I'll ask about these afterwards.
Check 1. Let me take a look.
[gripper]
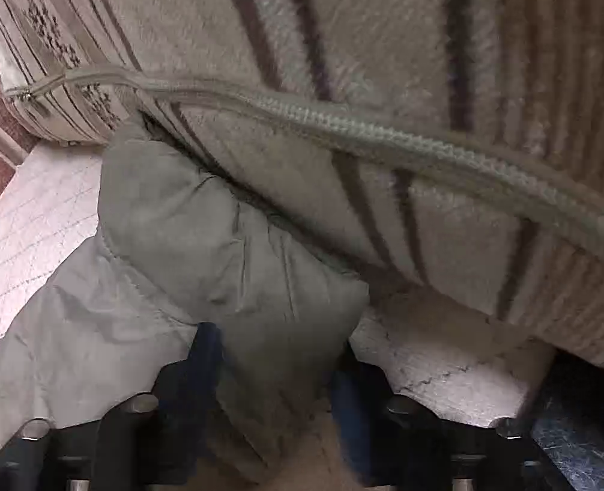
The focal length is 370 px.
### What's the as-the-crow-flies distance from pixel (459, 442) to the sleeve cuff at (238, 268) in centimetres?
7.3 centimeters

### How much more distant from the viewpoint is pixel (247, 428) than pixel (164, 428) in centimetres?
3.7 centimeters

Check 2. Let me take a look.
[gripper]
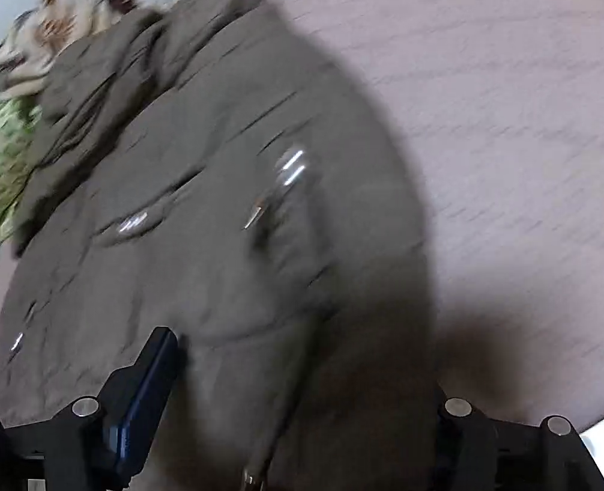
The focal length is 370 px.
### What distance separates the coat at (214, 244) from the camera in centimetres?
14.4 centimeters

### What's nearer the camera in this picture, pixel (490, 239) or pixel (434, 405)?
pixel (434, 405)

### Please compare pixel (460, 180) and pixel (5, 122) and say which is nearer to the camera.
pixel (460, 180)

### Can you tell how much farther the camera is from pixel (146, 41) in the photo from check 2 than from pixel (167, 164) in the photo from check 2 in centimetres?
10.8 centimeters

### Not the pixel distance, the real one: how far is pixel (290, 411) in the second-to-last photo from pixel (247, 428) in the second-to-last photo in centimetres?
1.4 centimeters

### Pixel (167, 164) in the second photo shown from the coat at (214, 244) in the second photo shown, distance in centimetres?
9.4 centimeters

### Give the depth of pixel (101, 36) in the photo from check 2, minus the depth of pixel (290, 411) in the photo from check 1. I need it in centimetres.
27.7 centimeters

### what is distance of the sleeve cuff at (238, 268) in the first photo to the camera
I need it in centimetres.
10.4 centimeters

